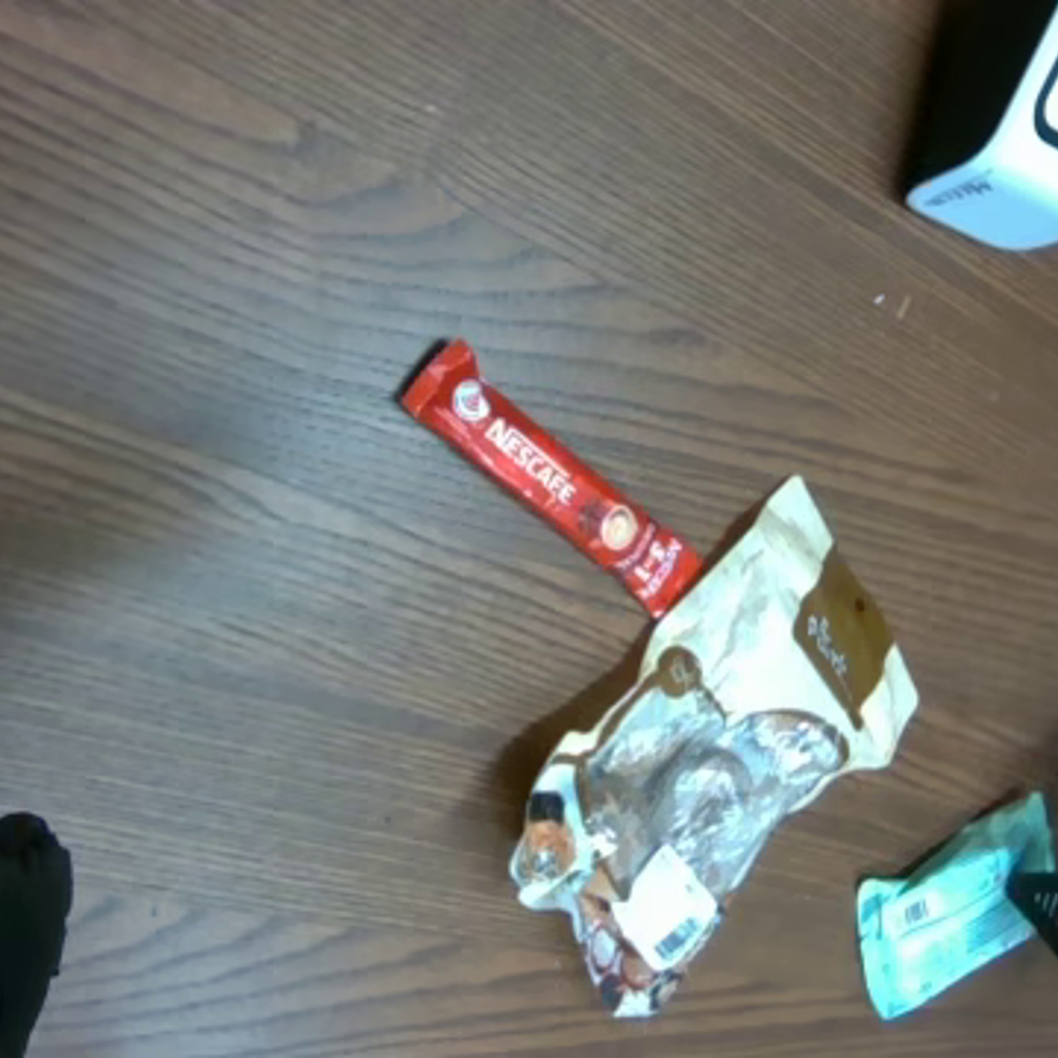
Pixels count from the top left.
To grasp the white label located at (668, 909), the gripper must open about 39 mm.
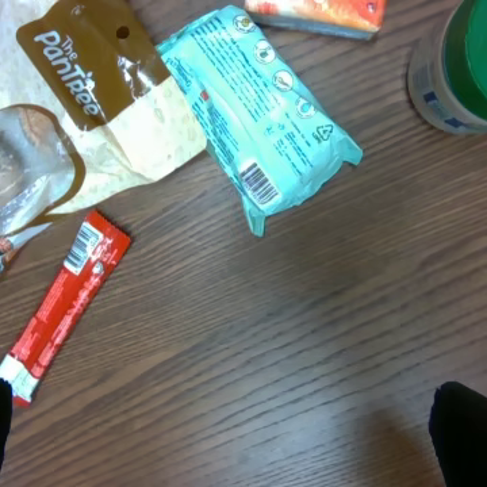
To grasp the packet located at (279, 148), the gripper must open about 60 mm.
